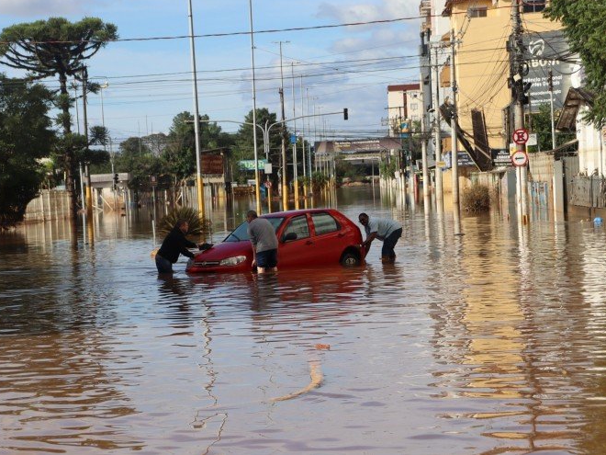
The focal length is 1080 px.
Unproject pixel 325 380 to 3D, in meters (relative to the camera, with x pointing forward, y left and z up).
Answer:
(9.63, -0.20, -1.36)

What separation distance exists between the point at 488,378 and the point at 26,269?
745 inches

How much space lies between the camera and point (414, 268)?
866 inches

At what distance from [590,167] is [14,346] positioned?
37.7m

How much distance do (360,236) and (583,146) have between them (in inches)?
1104

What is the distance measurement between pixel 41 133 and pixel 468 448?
58.9 m

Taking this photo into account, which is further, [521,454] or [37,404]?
[37,404]

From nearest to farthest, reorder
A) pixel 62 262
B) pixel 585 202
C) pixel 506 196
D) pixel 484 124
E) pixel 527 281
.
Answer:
pixel 527 281
pixel 62 262
pixel 585 202
pixel 506 196
pixel 484 124

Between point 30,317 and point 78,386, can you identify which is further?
point 30,317

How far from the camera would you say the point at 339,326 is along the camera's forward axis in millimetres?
13279

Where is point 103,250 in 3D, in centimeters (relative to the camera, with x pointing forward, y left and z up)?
(3356, 622, -71)

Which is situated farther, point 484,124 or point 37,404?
point 484,124

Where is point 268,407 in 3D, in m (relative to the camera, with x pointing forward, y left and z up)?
(8.55, 0.27, -1.42)

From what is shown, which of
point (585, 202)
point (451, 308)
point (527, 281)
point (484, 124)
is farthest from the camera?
point (484, 124)

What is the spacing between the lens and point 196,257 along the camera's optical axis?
21928 millimetres

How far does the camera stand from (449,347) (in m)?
11.2

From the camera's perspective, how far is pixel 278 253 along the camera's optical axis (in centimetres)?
2162

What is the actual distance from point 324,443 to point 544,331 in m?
5.57

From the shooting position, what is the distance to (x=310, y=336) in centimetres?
1247

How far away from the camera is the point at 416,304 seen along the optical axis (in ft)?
51.0

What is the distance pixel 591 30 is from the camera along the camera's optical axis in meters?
28.6

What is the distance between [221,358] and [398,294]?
20.7 feet

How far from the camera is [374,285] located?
61.1 ft
